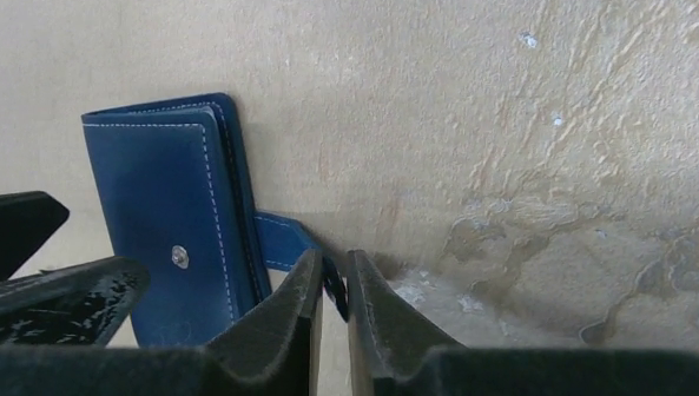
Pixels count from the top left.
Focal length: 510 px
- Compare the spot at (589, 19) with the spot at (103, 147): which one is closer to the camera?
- The spot at (589, 19).
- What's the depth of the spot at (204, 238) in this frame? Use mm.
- About 181 mm.
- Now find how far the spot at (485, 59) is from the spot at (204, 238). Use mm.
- About 112 mm.
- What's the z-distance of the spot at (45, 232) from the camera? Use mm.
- About 182 mm.
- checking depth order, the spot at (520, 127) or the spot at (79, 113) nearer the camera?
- The spot at (520, 127).
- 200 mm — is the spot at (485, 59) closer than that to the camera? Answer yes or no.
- Yes.
